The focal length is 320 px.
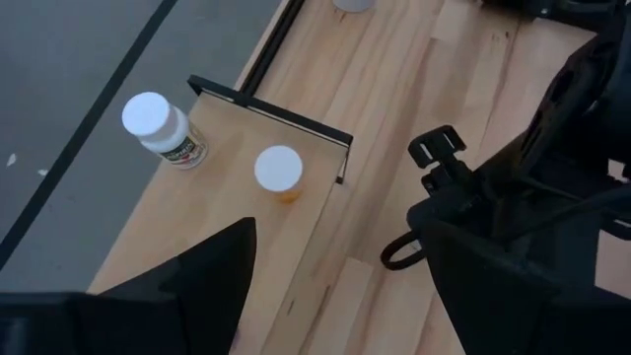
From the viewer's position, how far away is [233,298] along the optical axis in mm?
83

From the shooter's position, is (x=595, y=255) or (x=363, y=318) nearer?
(x=595, y=255)

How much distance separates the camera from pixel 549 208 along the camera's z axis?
0.634 feet

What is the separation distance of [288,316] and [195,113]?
306 mm

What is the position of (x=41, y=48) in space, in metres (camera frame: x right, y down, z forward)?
(-1.387, -0.662, 1.589)

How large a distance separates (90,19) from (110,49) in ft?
0.78

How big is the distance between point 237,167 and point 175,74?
4.551 ft

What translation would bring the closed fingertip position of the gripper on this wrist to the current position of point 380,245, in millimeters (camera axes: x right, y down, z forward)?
(85, 79, 375)

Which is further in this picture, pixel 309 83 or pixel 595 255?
pixel 309 83

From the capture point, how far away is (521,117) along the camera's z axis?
20.99 inches

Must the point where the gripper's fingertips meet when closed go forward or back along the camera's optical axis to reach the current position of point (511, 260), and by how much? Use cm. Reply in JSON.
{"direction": "back", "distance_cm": 3.4}

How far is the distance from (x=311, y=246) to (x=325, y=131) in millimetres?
212

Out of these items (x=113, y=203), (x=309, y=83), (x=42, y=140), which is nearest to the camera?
(x=309, y=83)

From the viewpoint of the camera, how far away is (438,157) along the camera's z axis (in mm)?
332

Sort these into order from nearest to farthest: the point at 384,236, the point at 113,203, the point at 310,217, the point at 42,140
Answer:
the point at 310,217 → the point at 384,236 → the point at 113,203 → the point at 42,140

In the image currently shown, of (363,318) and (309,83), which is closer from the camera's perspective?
(363,318)

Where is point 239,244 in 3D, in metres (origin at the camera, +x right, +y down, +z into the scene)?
(-0.021, 0.017, 0.085)

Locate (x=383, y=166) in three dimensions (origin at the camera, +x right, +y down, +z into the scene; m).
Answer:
(0.106, -0.023, 0.518)

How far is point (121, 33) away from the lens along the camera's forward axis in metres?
1.60

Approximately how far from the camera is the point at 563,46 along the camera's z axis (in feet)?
1.86

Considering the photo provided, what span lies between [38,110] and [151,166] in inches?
25.68

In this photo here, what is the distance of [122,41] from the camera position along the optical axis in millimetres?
1584

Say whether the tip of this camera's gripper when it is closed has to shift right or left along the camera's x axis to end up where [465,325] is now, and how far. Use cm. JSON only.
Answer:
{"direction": "right", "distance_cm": 2.9}

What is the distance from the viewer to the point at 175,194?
0.36 m

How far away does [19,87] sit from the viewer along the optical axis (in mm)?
1533

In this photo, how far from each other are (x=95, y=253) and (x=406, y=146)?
4.497ft

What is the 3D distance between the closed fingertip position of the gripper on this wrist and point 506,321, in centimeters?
5.2
